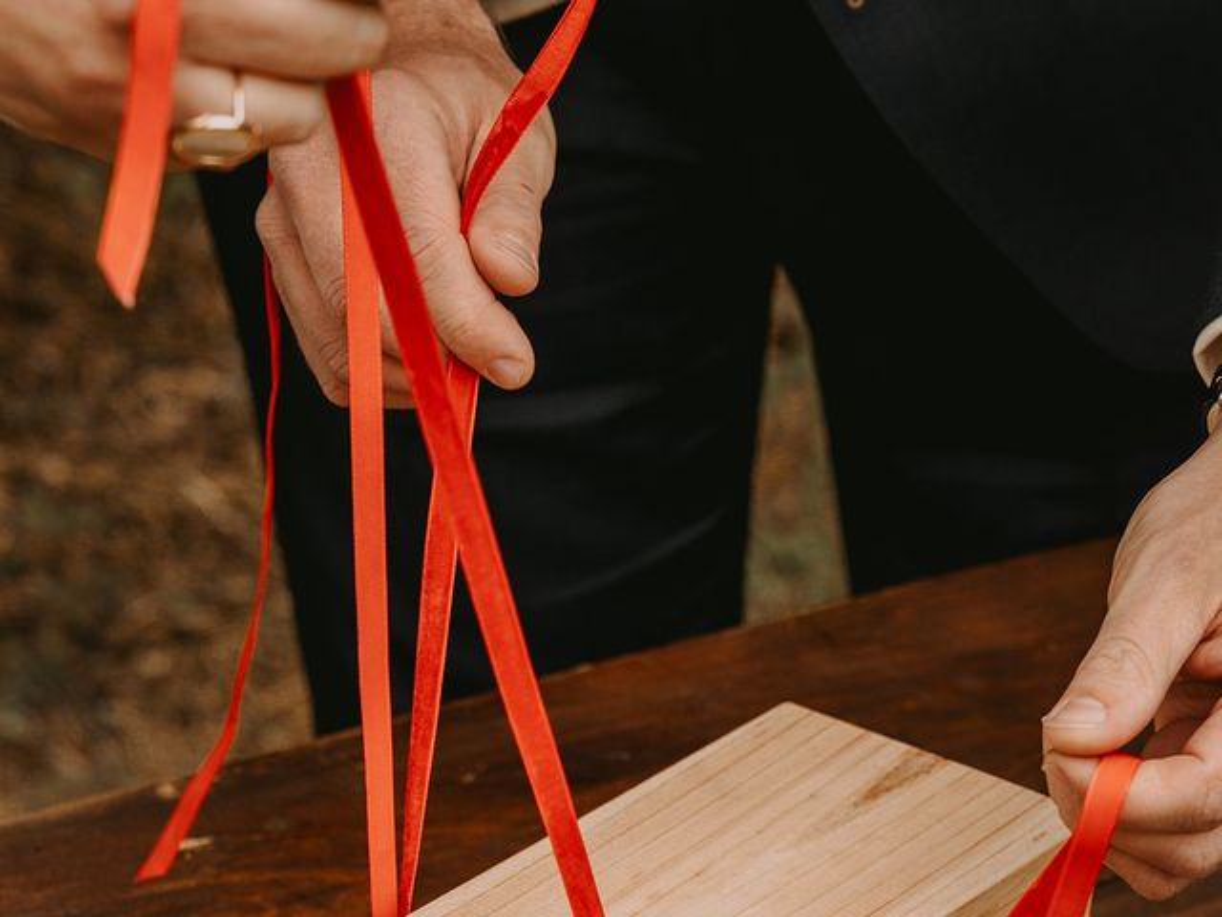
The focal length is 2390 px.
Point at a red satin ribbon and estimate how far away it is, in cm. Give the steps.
Location: (251, 639)
Edge pixels: (165, 874), (268, 266)
Size in the image = sqrt((268 - 165)^2 + (874 - 266)^2) = 617 px
Actual size ≈ 22.8 cm
Distance from the camera = focal length * actual size / size in the image = 2390 * 22.8 / 617 = 88.3 cm
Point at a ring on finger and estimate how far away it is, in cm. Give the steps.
Location: (218, 136)
Edge pixels: (180, 159), (245, 119)
Size in the image = sqrt((245 - 180)^2 + (159 - 119)^2) = 76 px
Actual size ≈ 2.0 cm
Distance from the camera = focal length * actual size / size in the image = 2390 * 2.0 / 76 = 62.9 cm
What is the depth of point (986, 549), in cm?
117.9
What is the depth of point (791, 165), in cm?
107.3
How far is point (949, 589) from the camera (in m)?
1.066
